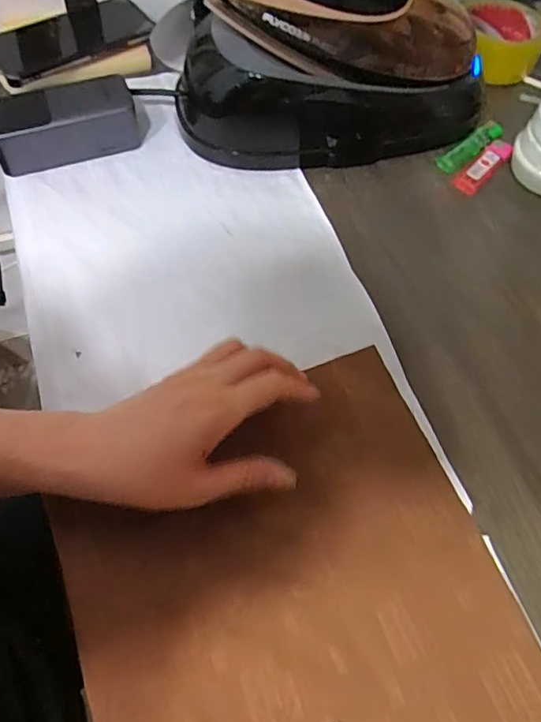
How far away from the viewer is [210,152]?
19.57 inches

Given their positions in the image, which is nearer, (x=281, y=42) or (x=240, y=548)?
(x=240, y=548)

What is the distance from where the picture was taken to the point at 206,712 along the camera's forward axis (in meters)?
0.32

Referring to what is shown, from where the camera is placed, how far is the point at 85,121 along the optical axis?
448mm

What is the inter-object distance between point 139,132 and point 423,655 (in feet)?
1.52

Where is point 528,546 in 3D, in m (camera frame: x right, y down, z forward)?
(0.171, 0.121, 0.384)

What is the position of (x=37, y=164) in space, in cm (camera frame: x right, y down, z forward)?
(-21.2, -17.9, 46.9)

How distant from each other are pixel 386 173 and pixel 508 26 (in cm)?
25.4

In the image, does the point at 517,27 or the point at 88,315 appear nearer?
the point at 88,315

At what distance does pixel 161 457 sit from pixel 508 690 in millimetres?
238

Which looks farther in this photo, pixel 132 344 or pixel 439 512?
pixel 132 344

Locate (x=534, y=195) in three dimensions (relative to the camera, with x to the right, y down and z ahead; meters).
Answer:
(0.249, -0.158, 0.516)

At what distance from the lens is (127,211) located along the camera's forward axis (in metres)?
0.47

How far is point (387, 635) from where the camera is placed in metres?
0.34

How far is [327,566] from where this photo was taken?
0.35 metres

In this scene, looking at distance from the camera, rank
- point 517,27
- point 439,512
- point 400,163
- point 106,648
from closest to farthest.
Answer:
point 106,648 < point 439,512 < point 400,163 < point 517,27

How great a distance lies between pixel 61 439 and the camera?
31.2cm

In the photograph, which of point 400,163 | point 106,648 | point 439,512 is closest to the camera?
point 106,648

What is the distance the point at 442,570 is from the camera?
360mm

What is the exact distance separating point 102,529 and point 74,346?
14.3 cm

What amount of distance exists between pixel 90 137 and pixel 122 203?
0.07m

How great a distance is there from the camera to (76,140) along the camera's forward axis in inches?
18.22

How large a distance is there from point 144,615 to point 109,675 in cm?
3.5
